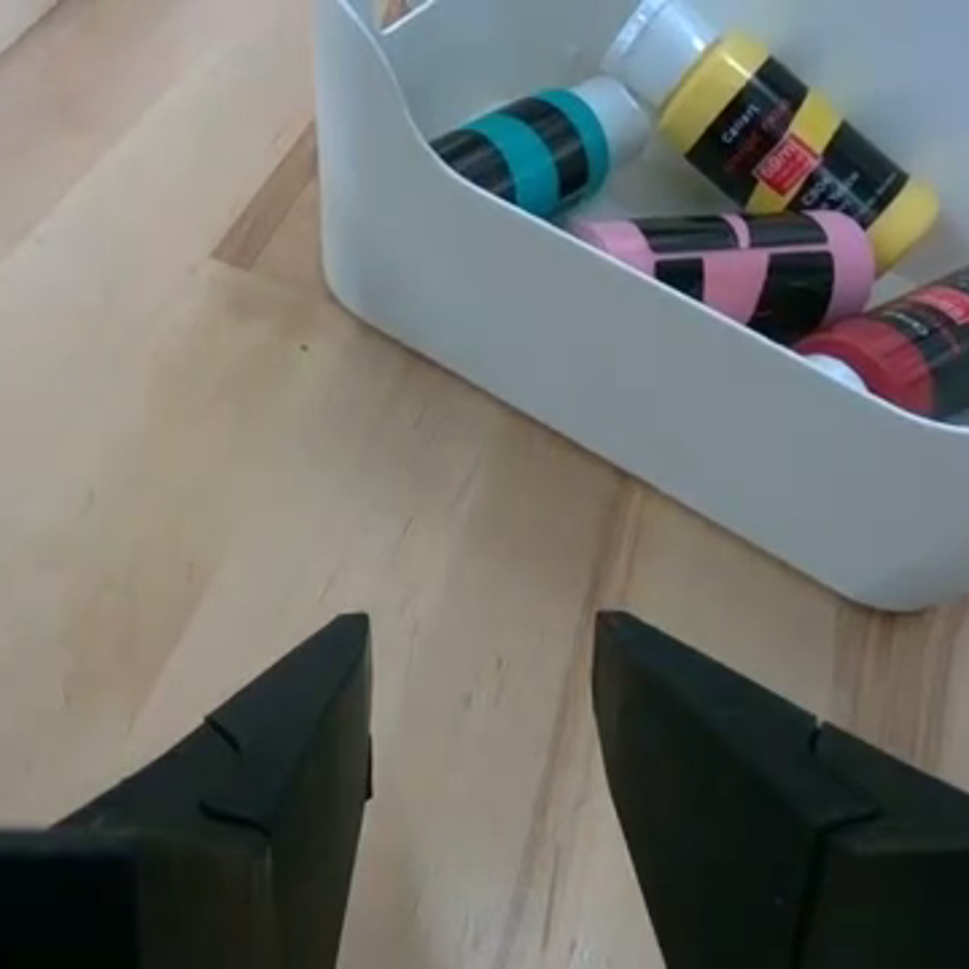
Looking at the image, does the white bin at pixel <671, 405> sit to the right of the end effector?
Yes.

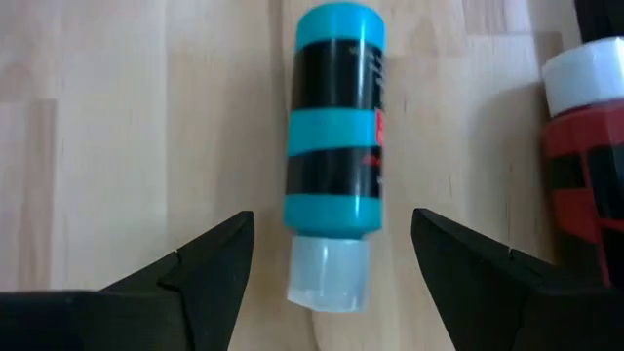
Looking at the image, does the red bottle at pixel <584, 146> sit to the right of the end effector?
Yes.

